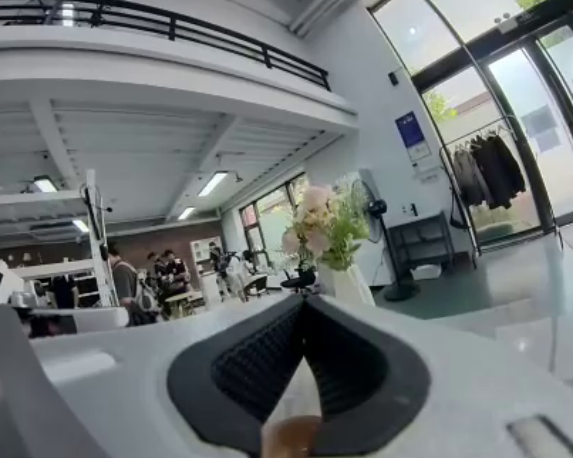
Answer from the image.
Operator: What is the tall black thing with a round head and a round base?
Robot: It is a standing fan.
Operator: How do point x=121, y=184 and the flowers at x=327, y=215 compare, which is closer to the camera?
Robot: the flowers at x=327, y=215
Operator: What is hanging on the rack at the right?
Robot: dark clothes
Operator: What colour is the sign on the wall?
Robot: blue
